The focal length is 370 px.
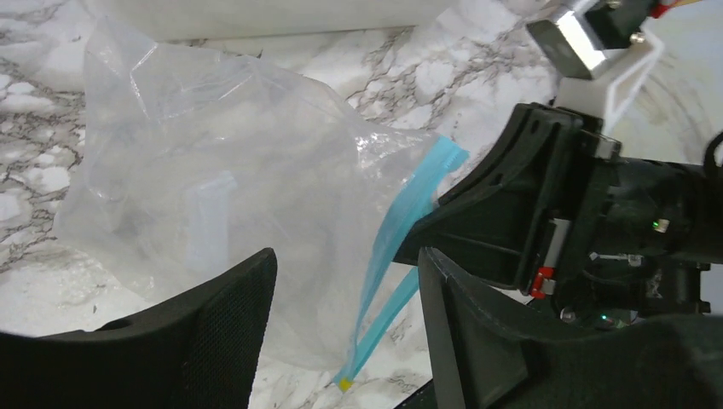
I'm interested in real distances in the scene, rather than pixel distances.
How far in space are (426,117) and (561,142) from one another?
1.004 feet

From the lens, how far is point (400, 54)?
1.536ft

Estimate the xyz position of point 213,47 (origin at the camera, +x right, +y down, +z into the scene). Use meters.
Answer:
(-0.155, -0.167, 0.377)

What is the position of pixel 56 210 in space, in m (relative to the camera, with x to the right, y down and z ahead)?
(-0.263, 0.001, 0.312)

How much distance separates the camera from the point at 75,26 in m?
0.332

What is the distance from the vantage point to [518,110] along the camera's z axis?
0.704ft

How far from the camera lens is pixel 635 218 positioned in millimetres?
192

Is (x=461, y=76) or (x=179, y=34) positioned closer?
(x=179, y=34)

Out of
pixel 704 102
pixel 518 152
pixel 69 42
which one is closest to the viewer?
pixel 518 152

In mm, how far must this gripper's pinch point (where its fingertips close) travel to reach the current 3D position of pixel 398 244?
78

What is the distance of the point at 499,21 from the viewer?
1.788ft

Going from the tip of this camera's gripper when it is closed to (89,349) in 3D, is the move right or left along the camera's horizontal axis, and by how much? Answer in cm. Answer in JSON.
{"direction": "left", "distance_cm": 2.9}

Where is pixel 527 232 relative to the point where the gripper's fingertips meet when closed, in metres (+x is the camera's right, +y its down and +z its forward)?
(0.096, -0.006, 0.051)

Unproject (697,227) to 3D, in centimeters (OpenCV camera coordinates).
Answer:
(17.5, 0.9, 19.3)

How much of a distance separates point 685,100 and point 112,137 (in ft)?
2.263

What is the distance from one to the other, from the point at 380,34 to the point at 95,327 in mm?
433

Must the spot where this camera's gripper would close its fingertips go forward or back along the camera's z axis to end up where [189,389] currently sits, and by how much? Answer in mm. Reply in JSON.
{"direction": "back", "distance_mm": 74}

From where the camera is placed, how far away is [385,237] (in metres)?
0.222

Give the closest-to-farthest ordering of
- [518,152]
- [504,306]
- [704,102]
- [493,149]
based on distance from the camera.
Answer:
[504,306] → [518,152] → [493,149] → [704,102]

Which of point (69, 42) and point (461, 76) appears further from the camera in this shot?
point (461, 76)

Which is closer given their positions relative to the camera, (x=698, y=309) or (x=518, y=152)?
(x=518, y=152)

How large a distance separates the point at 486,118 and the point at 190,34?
0.376 metres

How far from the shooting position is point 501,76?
53.4cm

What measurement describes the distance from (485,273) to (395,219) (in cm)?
6.2

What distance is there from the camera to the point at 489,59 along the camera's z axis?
0.529 meters

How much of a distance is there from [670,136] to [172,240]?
2.064 ft

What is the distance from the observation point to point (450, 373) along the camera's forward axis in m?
0.103
